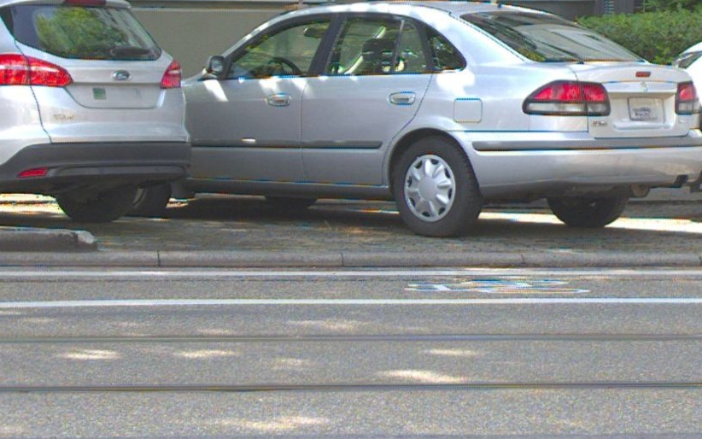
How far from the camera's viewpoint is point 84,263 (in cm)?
1586

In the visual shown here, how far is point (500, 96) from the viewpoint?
687 inches

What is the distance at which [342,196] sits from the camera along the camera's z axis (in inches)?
726

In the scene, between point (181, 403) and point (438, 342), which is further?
point (438, 342)

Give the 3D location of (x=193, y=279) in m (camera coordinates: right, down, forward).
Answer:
(-0.81, 0.31, 15.10)

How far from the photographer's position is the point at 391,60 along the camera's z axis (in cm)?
1836

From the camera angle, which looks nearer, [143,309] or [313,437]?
[313,437]

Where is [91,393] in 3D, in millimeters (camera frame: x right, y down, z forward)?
(-948, 630, 10728)

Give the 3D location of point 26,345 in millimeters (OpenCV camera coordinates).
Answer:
(-1318, 511, 11937)

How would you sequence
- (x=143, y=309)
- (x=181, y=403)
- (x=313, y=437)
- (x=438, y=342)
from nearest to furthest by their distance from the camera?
(x=313, y=437) → (x=181, y=403) → (x=438, y=342) → (x=143, y=309)

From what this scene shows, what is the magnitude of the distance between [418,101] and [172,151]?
5.05 ft

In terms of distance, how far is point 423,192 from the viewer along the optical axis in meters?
17.7

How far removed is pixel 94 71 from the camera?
17.1 metres

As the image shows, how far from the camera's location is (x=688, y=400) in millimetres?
10631

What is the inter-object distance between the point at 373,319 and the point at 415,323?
21cm

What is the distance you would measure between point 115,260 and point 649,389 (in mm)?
5536

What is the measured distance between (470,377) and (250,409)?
1299 millimetres

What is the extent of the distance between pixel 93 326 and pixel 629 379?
270cm

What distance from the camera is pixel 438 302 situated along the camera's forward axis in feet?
45.9

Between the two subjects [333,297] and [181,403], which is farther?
[333,297]

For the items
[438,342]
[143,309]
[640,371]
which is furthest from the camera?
[143,309]

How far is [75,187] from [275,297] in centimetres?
343

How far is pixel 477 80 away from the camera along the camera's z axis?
1741cm
